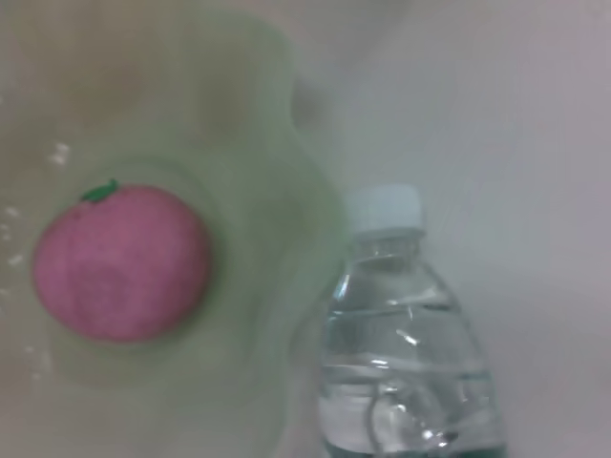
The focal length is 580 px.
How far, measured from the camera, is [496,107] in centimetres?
23.7

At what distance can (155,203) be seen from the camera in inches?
8.71

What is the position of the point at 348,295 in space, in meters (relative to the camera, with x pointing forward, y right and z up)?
(0.233, 0.020, -0.026)

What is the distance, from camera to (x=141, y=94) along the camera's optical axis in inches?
10.60

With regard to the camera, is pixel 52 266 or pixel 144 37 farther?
pixel 144 37

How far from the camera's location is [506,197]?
0.23 m

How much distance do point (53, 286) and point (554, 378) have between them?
0.19 m

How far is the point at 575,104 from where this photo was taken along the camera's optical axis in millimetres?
230

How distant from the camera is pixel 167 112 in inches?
10.62

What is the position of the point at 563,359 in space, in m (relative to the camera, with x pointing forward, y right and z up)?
(0.218, 0.098, -0.048)

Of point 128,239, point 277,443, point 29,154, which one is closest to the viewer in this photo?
point 128,239

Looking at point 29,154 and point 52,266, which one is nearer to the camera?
point 52,266

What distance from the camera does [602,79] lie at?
22.8 centimetres

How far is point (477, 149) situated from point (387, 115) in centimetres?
4.0

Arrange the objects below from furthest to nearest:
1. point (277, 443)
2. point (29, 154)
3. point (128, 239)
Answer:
point (29, 154), point (277, 443), point (128, 239)

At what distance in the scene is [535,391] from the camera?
0.717ft

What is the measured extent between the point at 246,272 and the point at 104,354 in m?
0.08

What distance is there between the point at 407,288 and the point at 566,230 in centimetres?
6.4

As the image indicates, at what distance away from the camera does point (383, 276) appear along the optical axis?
23.2 cm

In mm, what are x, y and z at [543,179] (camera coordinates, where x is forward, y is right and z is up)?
(229, 96, 20)

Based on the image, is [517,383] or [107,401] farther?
[107,401]

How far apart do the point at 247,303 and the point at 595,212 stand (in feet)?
0.47

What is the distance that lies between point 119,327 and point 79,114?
0.11 metres
